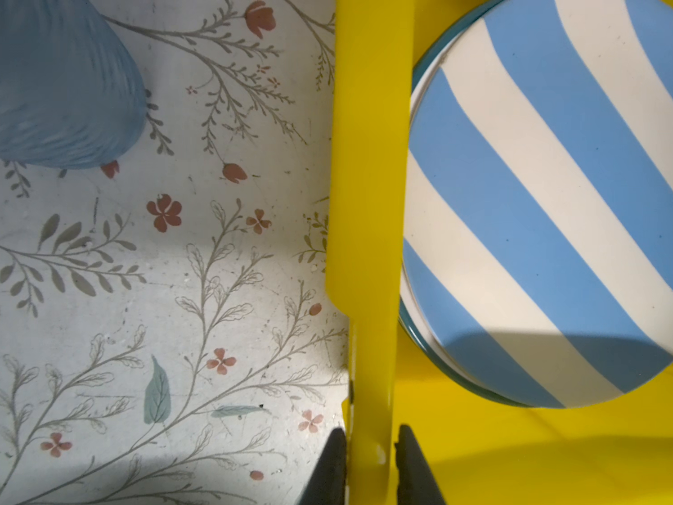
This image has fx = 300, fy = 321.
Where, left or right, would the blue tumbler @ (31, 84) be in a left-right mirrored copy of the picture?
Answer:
right
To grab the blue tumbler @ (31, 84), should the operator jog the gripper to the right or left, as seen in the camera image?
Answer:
left
